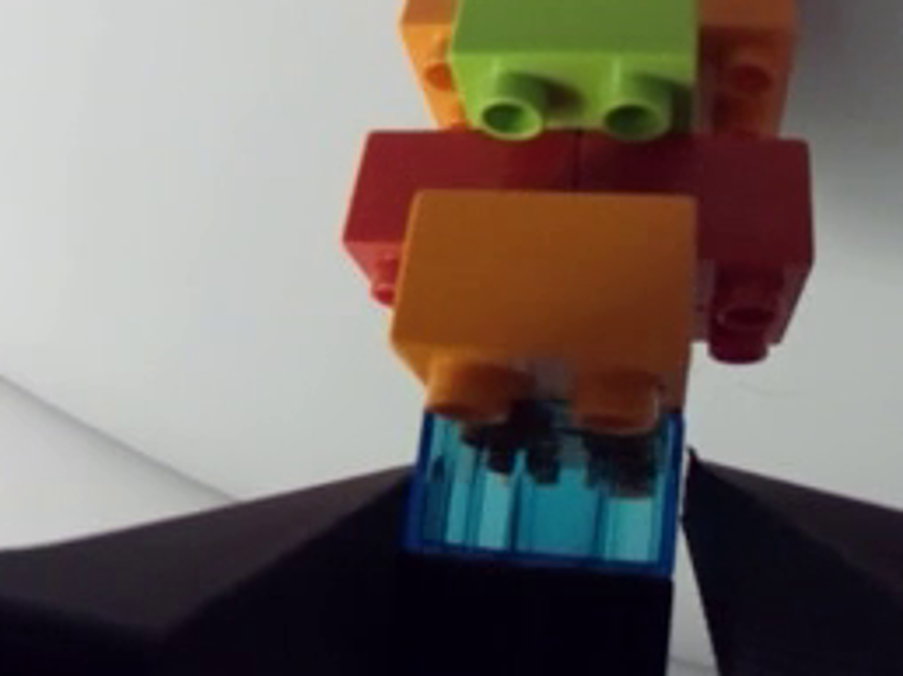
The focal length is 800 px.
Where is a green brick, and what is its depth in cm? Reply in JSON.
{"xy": [572, 26], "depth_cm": 8.1}
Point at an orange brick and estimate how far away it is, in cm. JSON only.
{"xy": [547, 274], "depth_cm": 7.4}
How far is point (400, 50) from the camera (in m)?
0.170
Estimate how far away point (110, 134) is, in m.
0.231
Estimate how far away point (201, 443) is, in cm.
52.7
